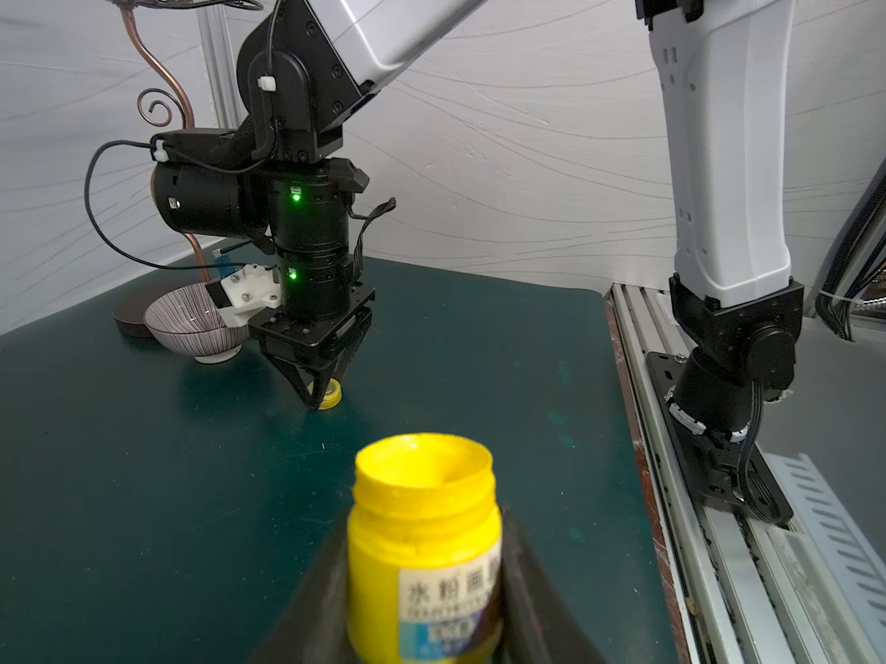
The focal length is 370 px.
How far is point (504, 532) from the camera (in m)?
0.079
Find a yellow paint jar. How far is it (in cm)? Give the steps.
Pixel: (423, 522)
Endpoints: (349, 548), (500, 548)
Span in the image = 500 − 349 = 151 px
Physical span ≈ 2.9 cm
Distance = focal length × physical span / span in the image = 370 × 2.9 / 151 = 7.1 cm
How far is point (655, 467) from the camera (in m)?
0.329
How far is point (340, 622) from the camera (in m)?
0.076
